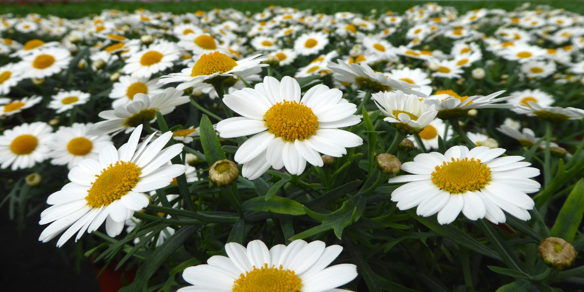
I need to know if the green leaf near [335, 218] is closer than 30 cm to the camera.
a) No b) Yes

b) Yes

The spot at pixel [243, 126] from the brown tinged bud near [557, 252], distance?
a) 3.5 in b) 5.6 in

a) 3.5 in

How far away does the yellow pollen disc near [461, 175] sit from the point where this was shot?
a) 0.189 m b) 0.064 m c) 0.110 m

c) 0.110 m

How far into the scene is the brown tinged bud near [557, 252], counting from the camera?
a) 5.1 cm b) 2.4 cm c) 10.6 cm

c) 10.6 cm

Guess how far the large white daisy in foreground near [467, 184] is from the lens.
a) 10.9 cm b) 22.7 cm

a) 10.9 cm

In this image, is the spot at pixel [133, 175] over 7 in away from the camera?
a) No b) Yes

a) No

